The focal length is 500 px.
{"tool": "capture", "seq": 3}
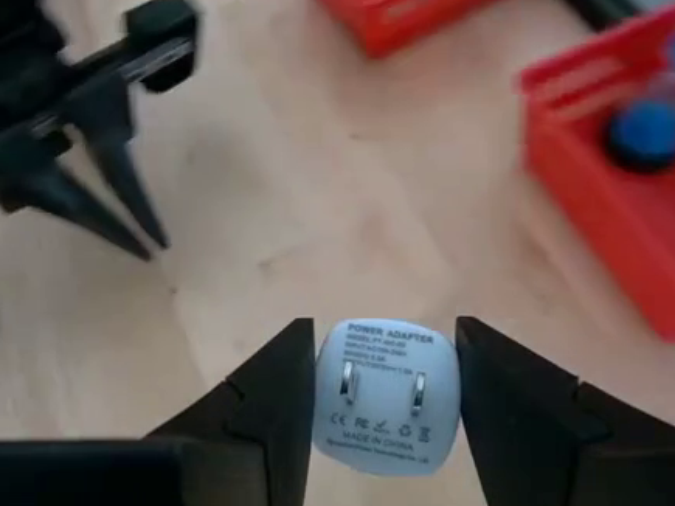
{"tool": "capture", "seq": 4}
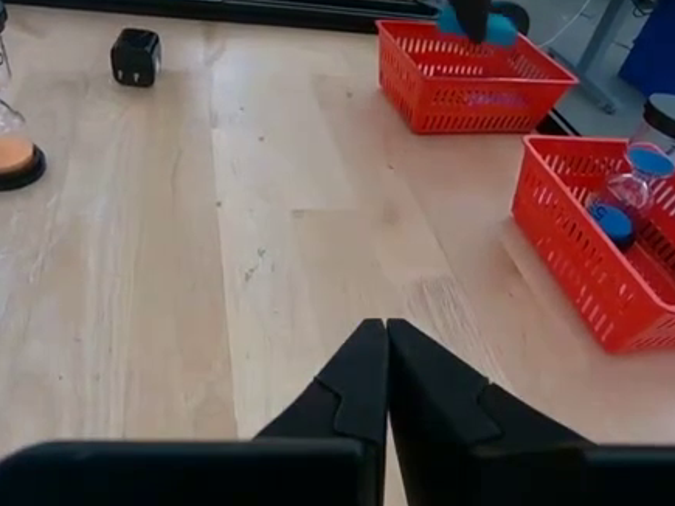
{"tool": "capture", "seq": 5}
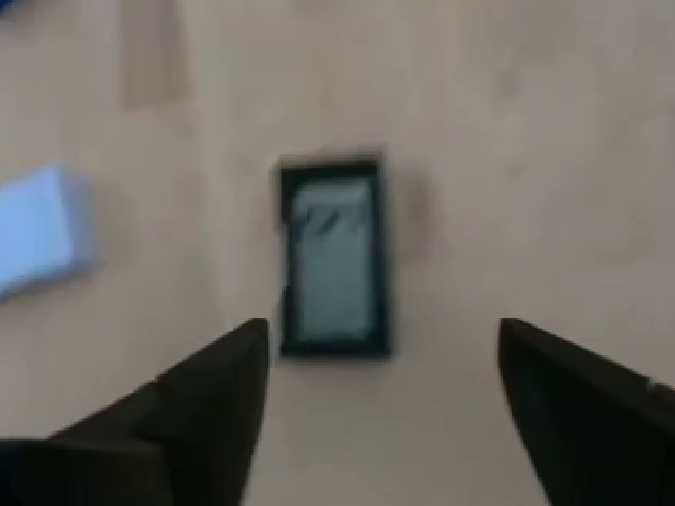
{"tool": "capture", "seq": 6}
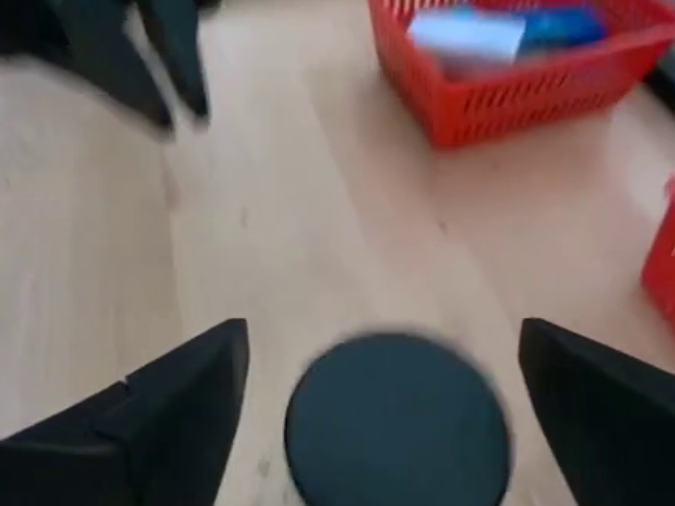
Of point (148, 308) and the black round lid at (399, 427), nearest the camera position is the black round lid at (399, 427).
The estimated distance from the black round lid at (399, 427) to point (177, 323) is 146 mm.
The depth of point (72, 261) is 229 mm.
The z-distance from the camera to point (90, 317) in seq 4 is 247 mm.
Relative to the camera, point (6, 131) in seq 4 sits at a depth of 292 mm.
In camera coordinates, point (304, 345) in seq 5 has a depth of 144 mm.
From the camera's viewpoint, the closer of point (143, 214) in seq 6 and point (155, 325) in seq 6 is point (155, 325) in seq 6.
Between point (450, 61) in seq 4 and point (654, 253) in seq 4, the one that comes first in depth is point (654, 253) in seq 4.
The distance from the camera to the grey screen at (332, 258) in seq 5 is 148 mm.
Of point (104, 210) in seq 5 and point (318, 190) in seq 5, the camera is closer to point (318, 190) in seq 5.
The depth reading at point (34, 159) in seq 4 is 311 mm.
